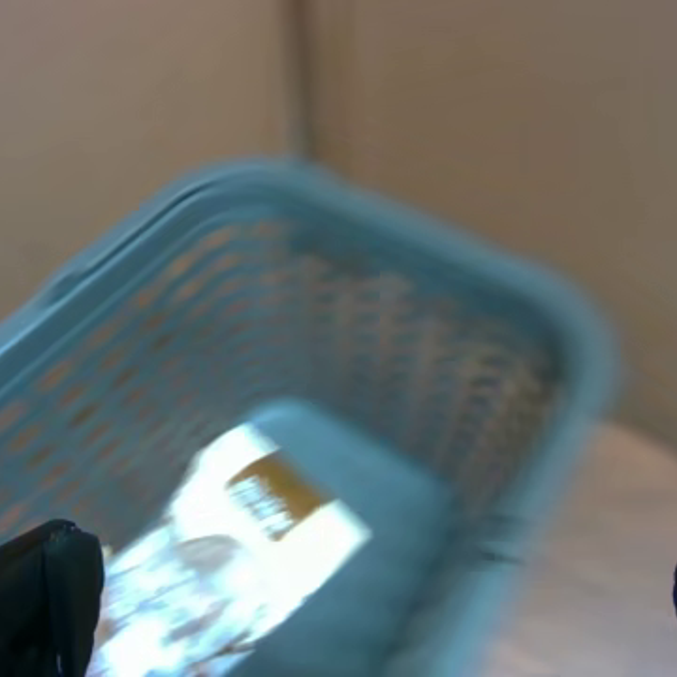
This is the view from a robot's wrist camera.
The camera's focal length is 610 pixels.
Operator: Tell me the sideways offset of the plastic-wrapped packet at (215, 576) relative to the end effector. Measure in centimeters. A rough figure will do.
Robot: About 13 cm to the left.
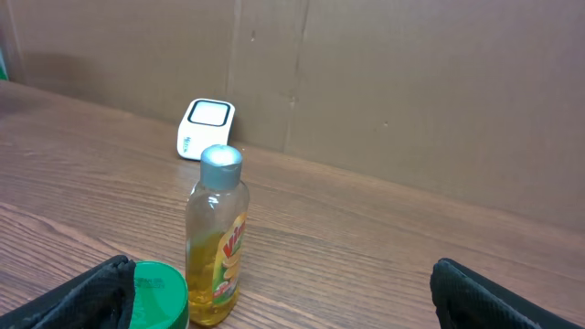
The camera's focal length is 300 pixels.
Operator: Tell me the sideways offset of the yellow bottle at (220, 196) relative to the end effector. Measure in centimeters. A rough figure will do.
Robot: About 5 cm to the left.
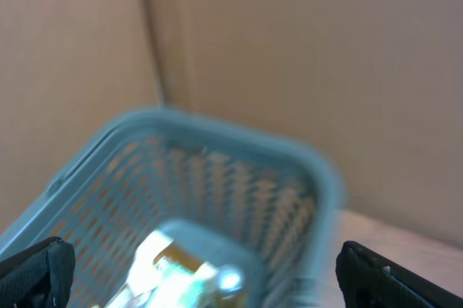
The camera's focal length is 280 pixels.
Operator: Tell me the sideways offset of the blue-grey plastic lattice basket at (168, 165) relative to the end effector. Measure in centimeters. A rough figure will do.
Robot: About 5 cm to the left.
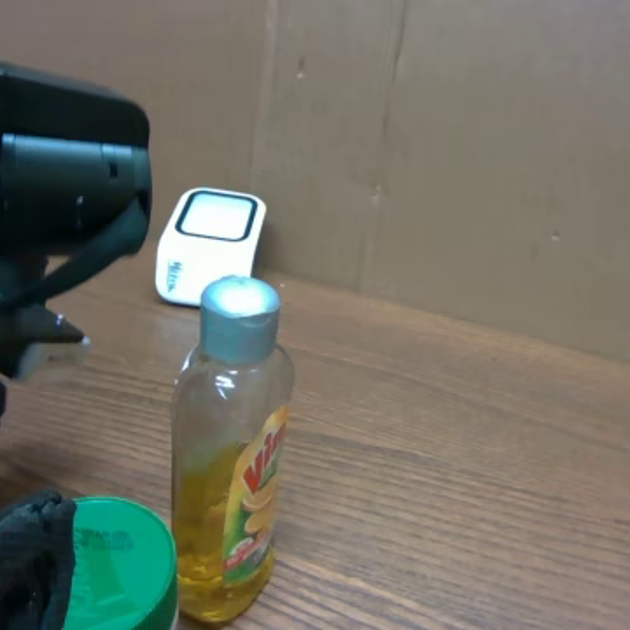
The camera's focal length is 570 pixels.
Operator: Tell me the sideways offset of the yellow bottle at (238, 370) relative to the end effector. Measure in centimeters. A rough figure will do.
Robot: About 5 cm to the left.
